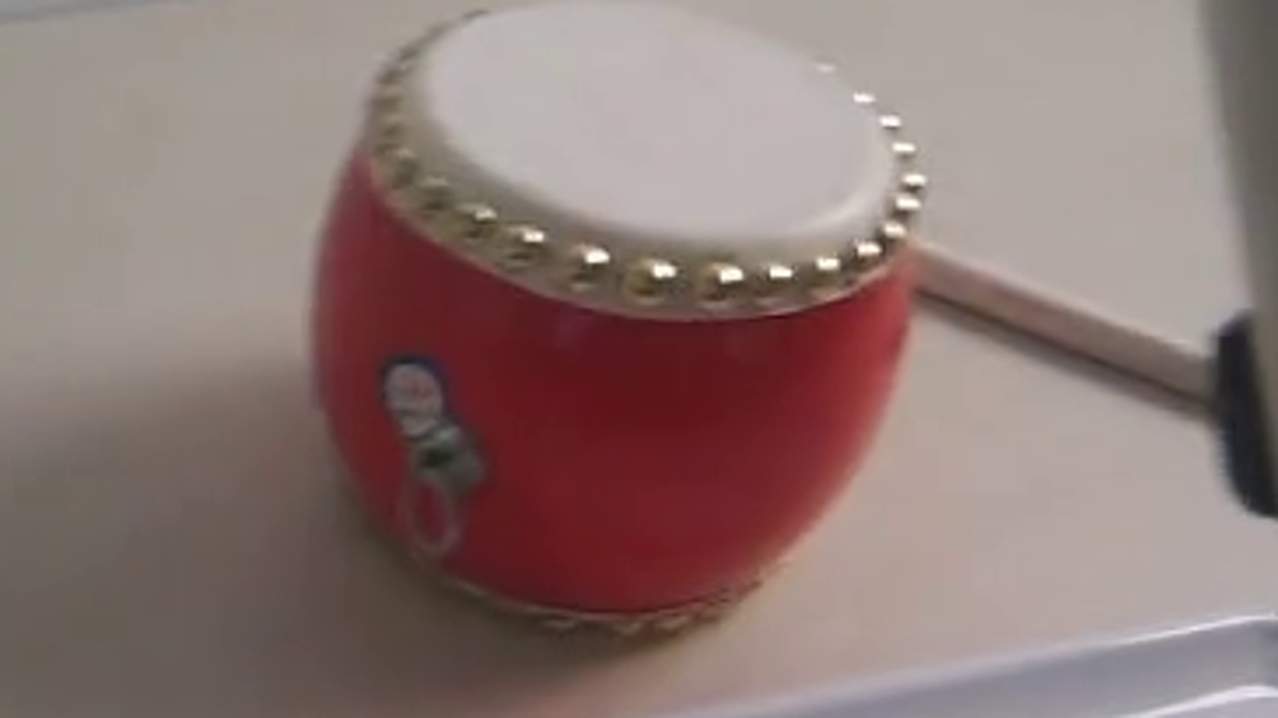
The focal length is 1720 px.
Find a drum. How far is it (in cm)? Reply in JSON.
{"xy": [610, 313], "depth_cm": 33.9}
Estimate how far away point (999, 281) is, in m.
0.54
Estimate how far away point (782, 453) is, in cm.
37.0
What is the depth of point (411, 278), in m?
0.35
